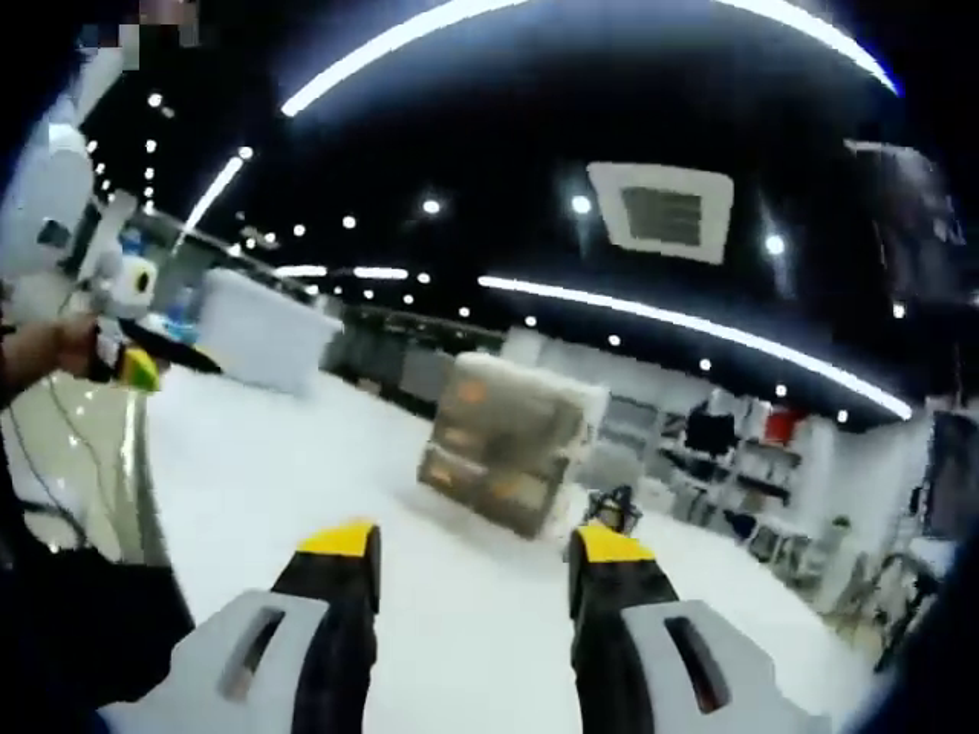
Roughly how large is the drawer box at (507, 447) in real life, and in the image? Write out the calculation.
Actual size ~ 23.4 cm
Edges: (485, 515), (534, 367)
Size in the image = sqrt((534 - 485)**2 + (515 - 367)**2) = 156 px
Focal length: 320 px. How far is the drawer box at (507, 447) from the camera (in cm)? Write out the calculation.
Depth = focal length * actual size / size in the image = 320 * 23.4 / 156 = 48.0 cm
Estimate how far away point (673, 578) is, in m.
0.390
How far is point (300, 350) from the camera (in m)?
0.776
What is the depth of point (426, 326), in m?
6.109
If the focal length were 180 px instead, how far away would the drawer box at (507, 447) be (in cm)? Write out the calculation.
Depth = focal length * actual size / size in the image = 180 * 23.4 / 156 = 27.0 cm
